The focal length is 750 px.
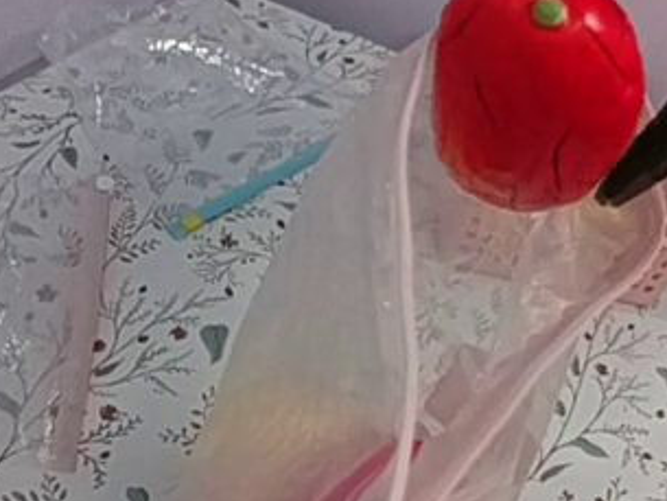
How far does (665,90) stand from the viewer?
74.1cm

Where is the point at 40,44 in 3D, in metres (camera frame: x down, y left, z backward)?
(-0.216, 0.303, -0.717)

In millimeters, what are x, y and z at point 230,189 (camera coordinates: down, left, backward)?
(-50, 84, -606)

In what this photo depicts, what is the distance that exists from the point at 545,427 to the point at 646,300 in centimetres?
17.5

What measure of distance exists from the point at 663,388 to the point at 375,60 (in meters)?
0.46

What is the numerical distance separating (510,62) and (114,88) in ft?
1.98

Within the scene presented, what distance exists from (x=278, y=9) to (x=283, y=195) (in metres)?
0.34

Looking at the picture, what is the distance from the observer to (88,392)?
1.469 ft

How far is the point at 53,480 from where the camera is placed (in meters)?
0.40

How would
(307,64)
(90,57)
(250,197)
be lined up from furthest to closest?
(307,64) > (90,57) > (250,197)

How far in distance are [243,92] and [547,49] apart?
59.6cm

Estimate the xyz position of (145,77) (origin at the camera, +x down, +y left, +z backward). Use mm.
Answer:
(-171, 184, -705)

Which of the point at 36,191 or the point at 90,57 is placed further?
the point at 90,57

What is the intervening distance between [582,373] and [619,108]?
41.7cm

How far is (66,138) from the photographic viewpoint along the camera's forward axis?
623mm

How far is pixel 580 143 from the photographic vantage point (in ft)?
0.50

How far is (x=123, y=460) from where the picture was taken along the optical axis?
418 millimetres

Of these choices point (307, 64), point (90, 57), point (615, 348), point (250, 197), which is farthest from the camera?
point (307, 64)

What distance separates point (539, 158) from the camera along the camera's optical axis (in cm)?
15.4

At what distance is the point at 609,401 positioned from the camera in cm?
51.2

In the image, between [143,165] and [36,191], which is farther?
[143,165]

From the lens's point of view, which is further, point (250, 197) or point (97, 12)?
point (97, 12)

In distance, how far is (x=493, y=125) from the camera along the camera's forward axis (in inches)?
5.97
